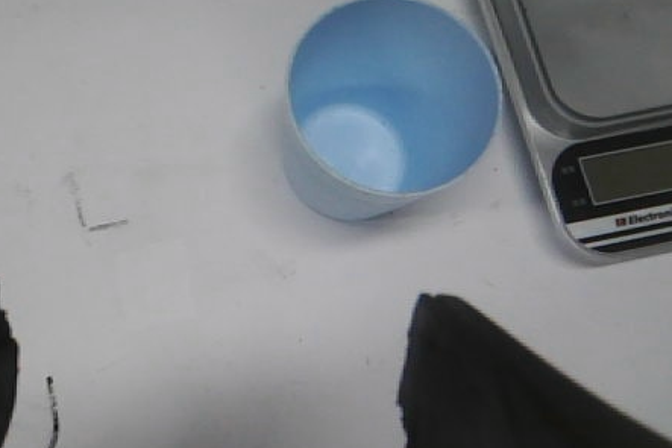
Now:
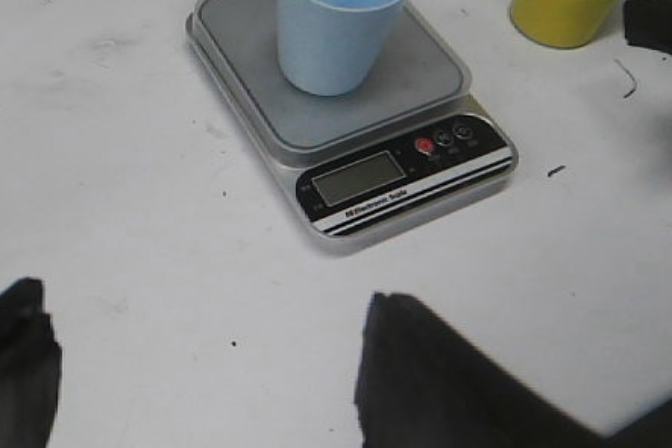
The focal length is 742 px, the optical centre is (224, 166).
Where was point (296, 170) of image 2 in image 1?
[560, 140]
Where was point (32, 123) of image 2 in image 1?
out of view
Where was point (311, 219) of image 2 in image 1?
[566, 218]
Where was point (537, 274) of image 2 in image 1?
out of view
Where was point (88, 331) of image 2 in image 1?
[243, 293]
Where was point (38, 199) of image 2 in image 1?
[206, 98]
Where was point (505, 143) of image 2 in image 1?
out of view
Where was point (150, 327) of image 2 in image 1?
[320, 306]
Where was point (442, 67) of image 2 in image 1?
out of view
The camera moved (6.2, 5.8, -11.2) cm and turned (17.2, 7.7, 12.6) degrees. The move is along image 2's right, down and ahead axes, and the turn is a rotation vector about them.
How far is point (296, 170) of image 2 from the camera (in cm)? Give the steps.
Same point in image 1: (560, 140)
Lens distortion: small
Without the rotation = (560, 140) rotated by (-17.2, -7.7, -12.6) degrees = (463, 300)
Shift in x = 463 - 296 = 167 px
Pixels from centre = 463 - 224 = 239 px
Depth = (focal length * move right - pixels from centre * move ahead) / shift = (742 * 6.2 - 239 * (-11.2)) / 167 = (4600.4 - (-2676.8)) / 167 = 7277.2 / 167 = 43.6 cm
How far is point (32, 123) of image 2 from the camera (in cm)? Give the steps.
Same point in image 1: out of view, so can't triangulate
Depth by eye ~ 47.9 cm
